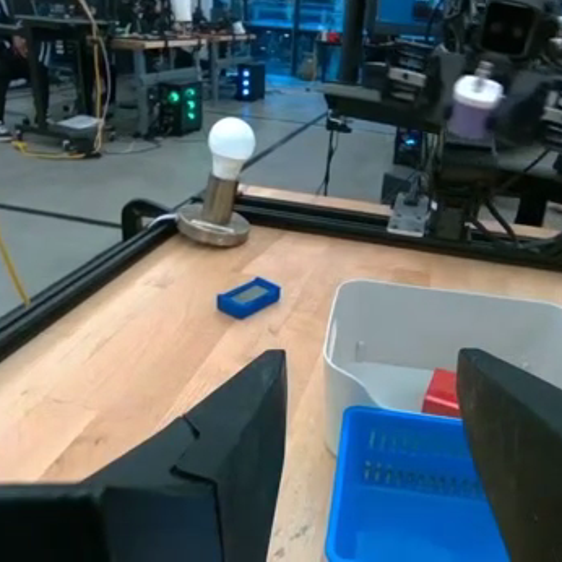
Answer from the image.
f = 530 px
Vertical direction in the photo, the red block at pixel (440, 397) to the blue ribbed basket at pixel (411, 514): down.
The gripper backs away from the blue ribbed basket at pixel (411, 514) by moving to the left.
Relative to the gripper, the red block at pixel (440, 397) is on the right.
